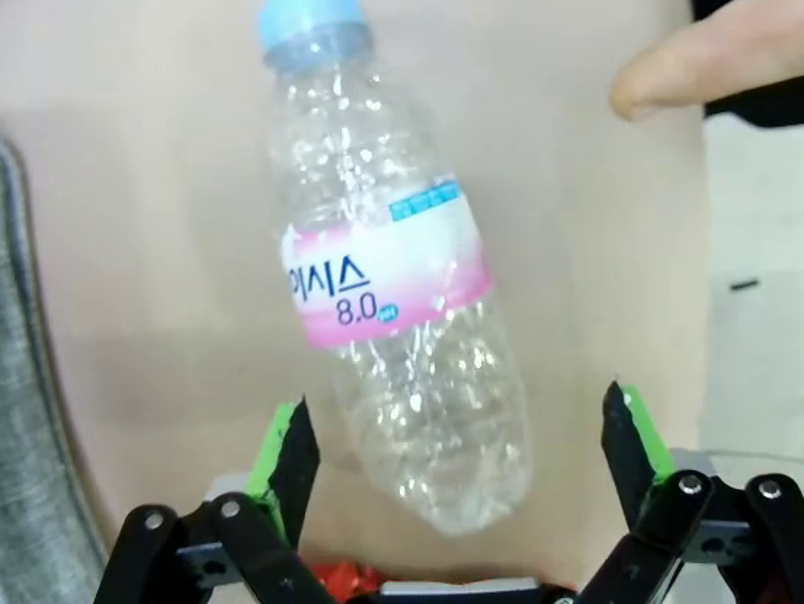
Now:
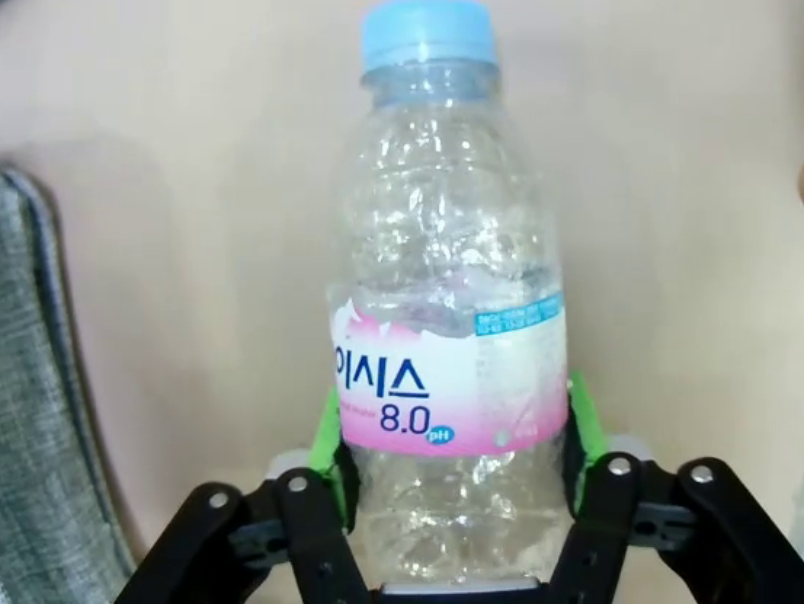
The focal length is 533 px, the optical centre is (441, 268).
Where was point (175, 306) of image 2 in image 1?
[128, 248]
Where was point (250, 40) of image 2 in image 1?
[199, 19]
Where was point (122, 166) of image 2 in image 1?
[86, 128]
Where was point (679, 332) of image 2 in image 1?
[564, 259]
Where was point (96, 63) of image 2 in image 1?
[65, 40]
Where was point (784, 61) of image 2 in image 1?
[655, 30]
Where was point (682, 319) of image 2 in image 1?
[566, 248]
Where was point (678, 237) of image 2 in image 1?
[558, 177]
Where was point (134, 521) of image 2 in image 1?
[87, 460]
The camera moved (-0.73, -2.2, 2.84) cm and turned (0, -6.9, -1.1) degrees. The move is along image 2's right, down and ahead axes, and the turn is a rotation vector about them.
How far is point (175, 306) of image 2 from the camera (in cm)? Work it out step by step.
Match in image 1: (128, 248)
Lens distortion: too large to triangulate
Depth by eye ≈ 16.0 cm
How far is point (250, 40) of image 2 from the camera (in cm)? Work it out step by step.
Match in image 1: (199, 19)
Lens distortion: too large to triangulate
Depth by eye ≈ 14.7 cm
